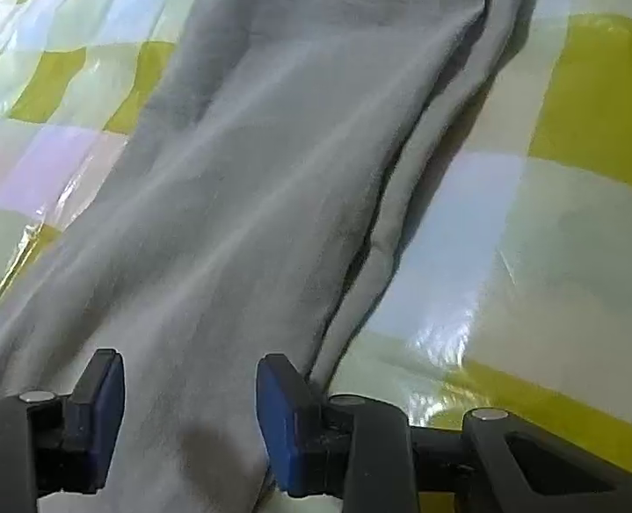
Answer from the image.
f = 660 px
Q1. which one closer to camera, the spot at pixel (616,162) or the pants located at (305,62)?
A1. The spot at pixel (616,162)

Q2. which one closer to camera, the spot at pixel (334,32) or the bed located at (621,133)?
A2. The bed located at (621,133)

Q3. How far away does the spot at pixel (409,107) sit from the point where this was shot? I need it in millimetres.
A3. Approximately 187mm

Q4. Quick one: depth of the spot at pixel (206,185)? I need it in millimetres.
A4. Approximately 198mm

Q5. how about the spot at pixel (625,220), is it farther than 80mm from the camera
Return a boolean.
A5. True

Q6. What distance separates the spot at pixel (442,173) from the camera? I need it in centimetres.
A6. Approximately 18.6cm

